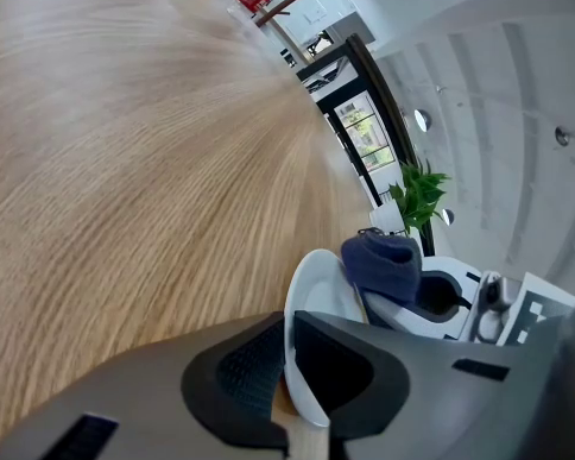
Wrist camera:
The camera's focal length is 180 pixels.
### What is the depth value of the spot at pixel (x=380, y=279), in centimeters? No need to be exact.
15 centimeters

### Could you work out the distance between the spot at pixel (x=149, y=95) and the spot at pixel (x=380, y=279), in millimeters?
217 millimeters

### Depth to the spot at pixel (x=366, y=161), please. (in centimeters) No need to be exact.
502 centimeters

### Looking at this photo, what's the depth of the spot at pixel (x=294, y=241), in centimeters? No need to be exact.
15 centimeters

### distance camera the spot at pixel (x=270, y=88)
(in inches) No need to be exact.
9 inches

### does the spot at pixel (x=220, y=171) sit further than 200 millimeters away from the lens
No

